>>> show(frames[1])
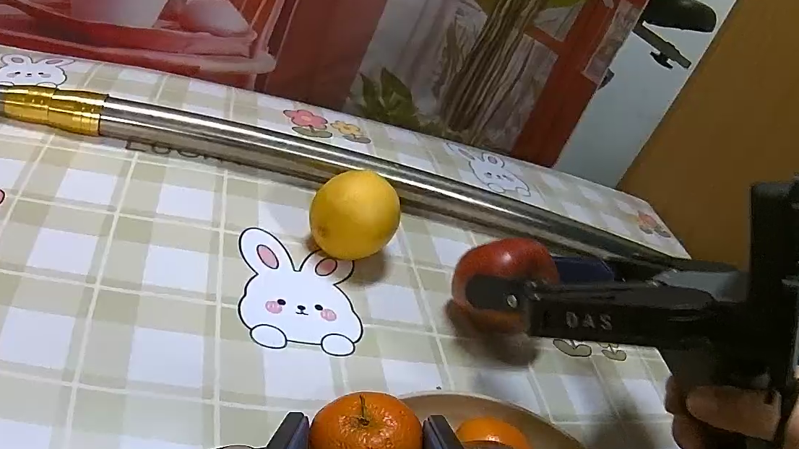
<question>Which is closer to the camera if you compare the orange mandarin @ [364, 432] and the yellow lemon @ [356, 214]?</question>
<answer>That's the orange mandarin.</answer>
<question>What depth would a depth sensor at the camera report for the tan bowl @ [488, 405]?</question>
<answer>Looks like 26.3cm.</answer>
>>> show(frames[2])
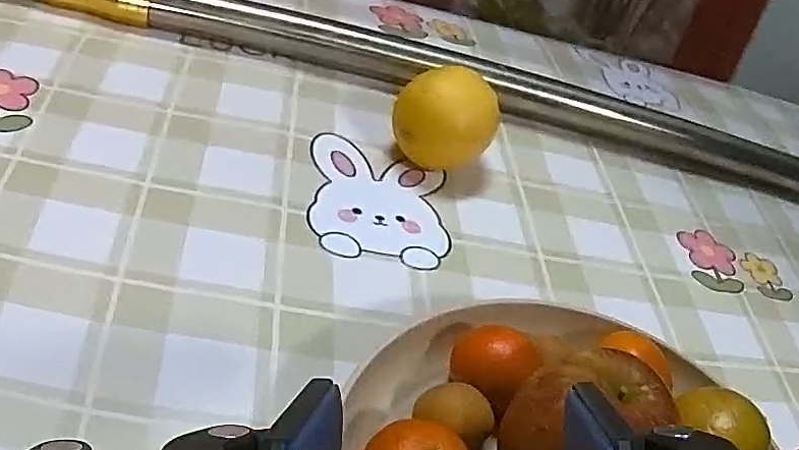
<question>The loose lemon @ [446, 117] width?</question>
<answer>I'd estimate 5.9cm.</answer>
